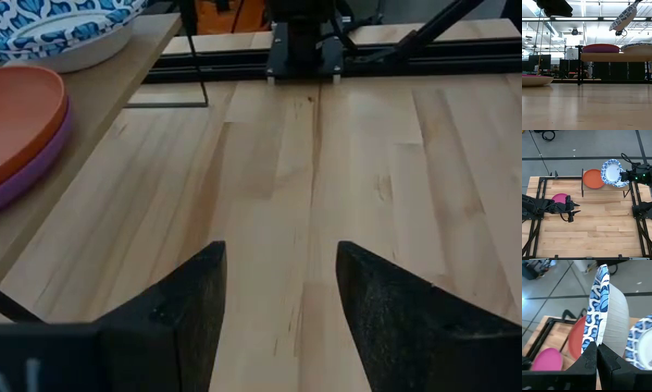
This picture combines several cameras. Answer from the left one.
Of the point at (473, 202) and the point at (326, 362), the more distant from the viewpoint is the point at (473, 202).
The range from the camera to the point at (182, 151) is 51.4 cm.
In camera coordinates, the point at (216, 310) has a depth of 9.0 cm.
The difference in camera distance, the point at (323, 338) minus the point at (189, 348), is 24.7 cm.
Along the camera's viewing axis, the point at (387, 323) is 7.6 cm out.
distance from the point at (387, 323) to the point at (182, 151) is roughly 47.0 cm
